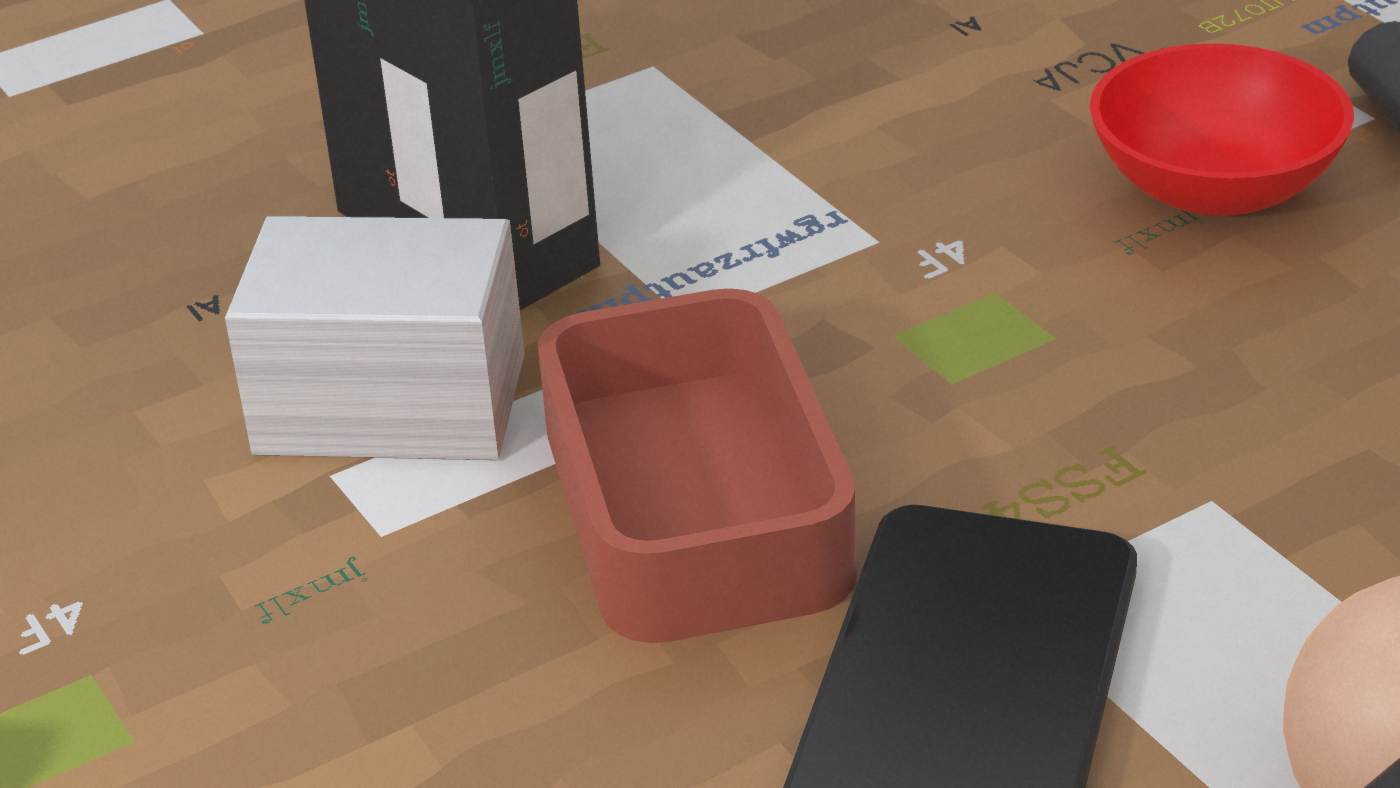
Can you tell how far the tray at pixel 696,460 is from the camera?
71.9 cm
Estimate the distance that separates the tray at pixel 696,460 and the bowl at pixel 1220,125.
23.1 cm
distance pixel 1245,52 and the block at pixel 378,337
30.6 cm
